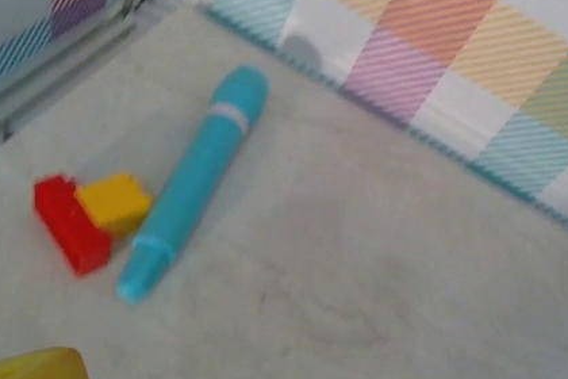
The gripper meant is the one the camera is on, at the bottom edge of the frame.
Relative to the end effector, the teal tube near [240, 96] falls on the left.
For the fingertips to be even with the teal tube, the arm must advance 371 mm.
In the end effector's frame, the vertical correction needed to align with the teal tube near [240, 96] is 66 mm down.
